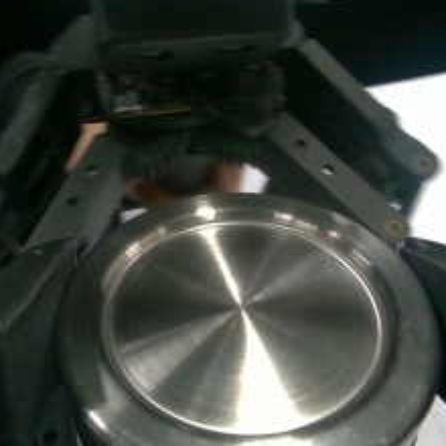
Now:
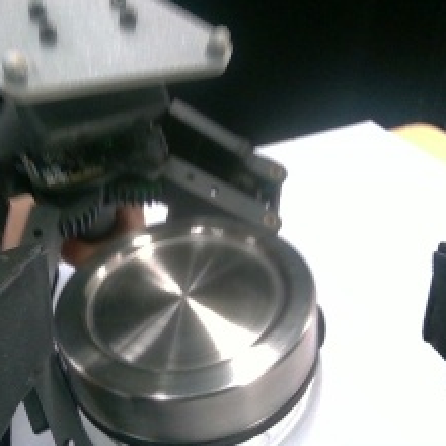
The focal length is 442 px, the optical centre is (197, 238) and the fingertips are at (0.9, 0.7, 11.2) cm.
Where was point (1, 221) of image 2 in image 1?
[63, 145]
